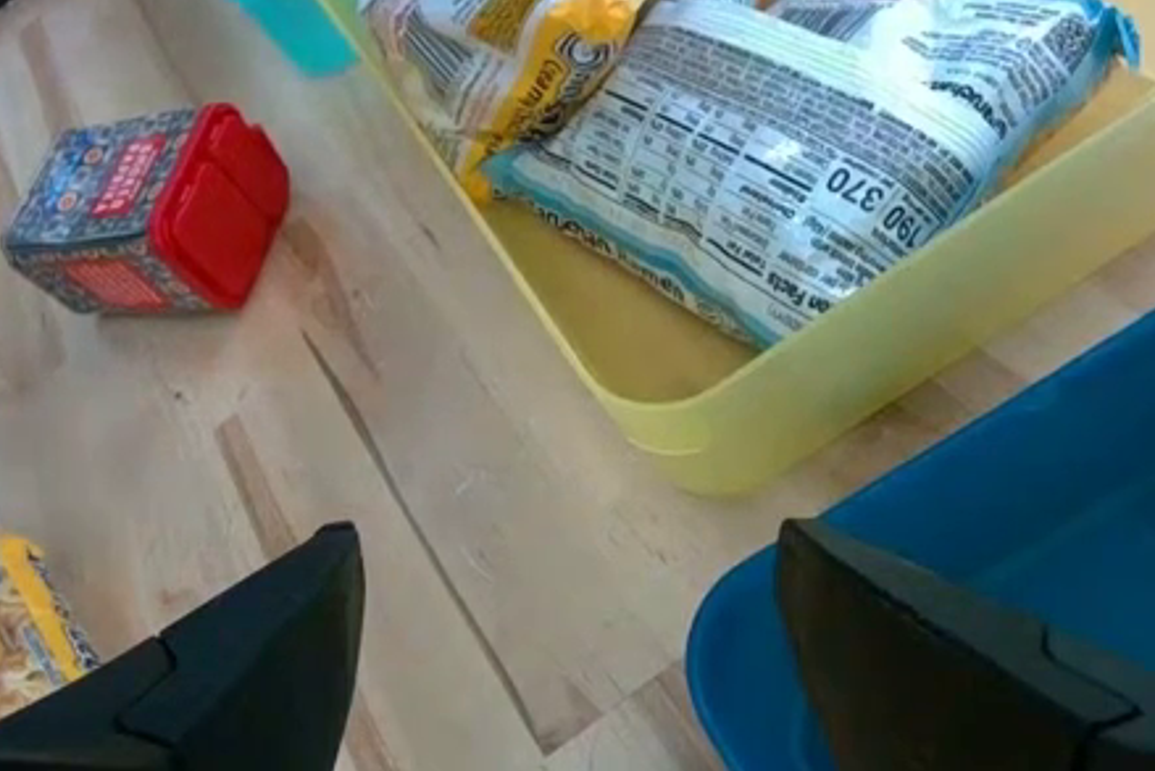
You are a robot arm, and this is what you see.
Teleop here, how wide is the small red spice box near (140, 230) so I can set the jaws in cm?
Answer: 9.7 centimetres
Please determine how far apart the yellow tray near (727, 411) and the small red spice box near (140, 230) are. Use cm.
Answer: 21.0 centimetres
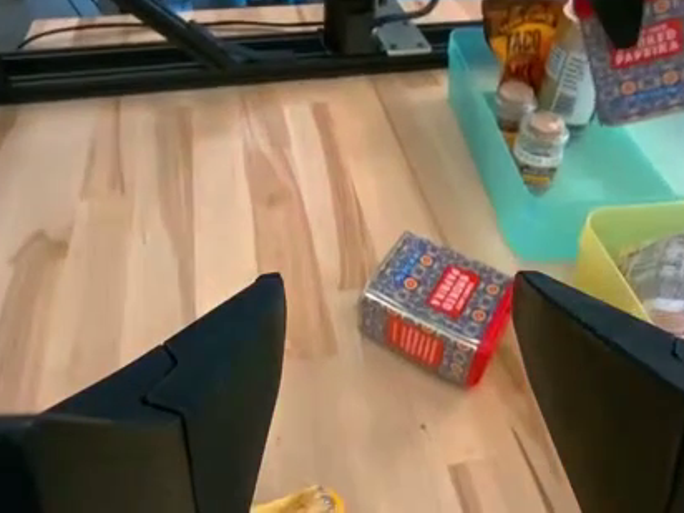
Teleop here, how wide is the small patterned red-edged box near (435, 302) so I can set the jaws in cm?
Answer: 8.1 centimetres
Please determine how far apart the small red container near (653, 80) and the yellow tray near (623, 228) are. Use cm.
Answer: 10.0 centimetres
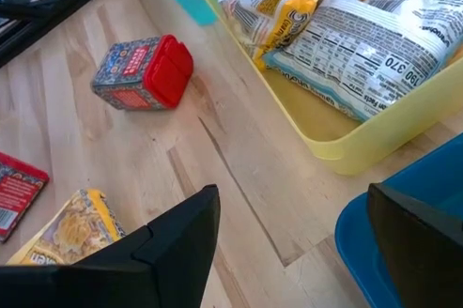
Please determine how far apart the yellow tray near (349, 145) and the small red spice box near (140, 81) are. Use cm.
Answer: 21.0 centimetres
